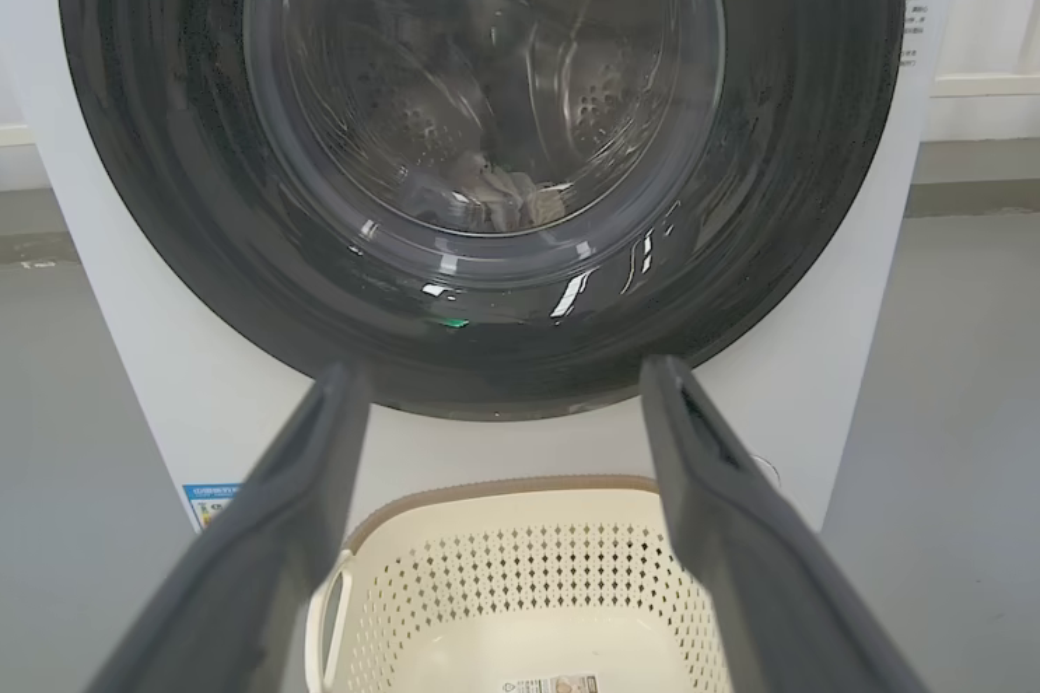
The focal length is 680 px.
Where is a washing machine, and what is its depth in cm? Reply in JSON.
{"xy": [472, 35], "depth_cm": 42.3}
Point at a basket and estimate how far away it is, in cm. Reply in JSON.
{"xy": [521, 648], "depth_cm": 54.8}
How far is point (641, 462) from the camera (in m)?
0.566
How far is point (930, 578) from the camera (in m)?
0.582
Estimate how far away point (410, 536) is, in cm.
53.4
